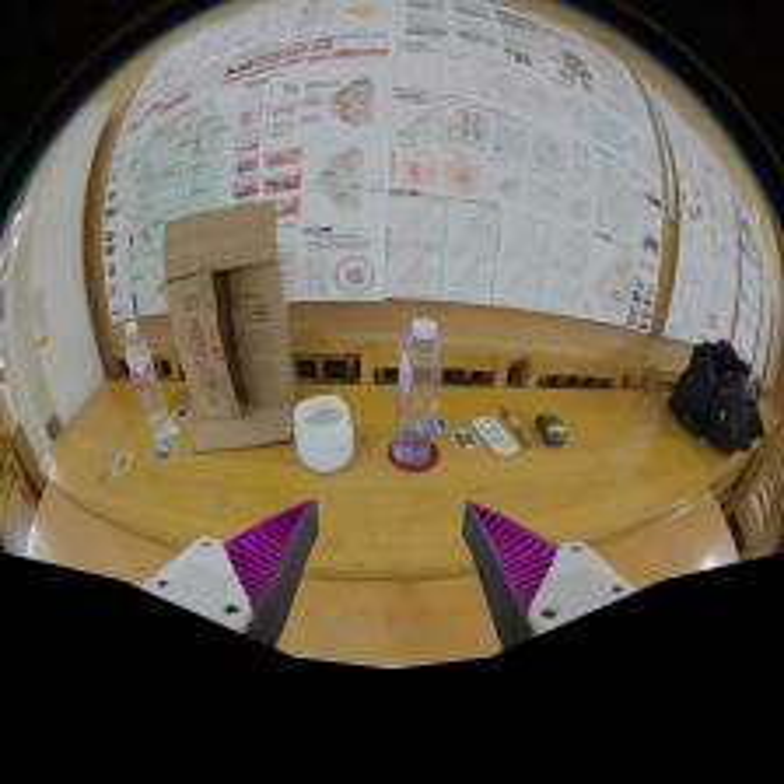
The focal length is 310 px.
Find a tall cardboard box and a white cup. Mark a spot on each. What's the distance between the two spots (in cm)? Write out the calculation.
Tall cardboard box: pixel (225, 281), depth ≈ 46.8 cm
White cup: pixel (323, 432), depth ≈ 42.2 cm
Difference in the image plane ≈ 32.6 cm
Depth difference = 46.8 - 42.2 = 4.6 cm
Straight-line distance = √(difference in the image plane² + depth difference²) = √(32.6² + 4.6²) = 32.9 cm
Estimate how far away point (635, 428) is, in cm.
59.2
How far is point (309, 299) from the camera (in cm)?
63.3
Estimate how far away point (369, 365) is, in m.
0.707
